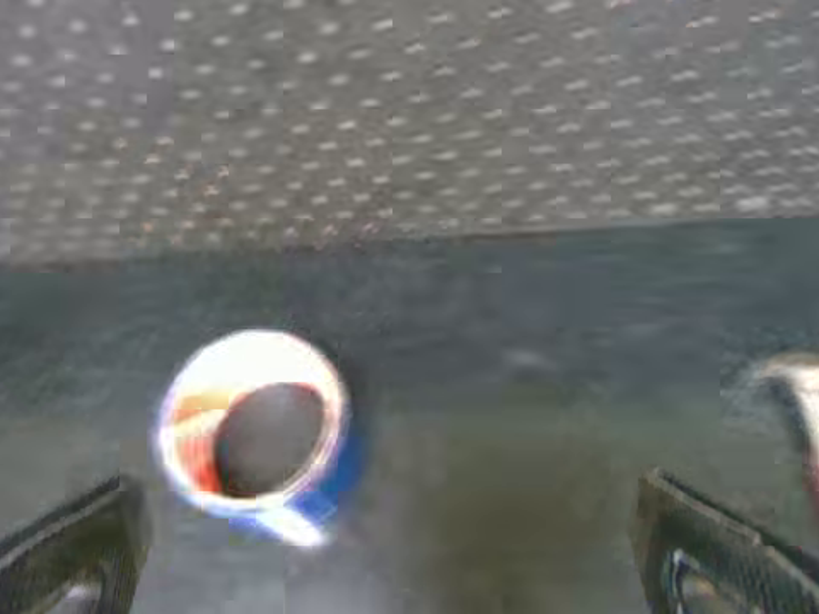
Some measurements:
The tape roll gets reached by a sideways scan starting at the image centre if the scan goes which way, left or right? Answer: left
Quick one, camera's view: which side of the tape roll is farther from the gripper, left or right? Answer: left
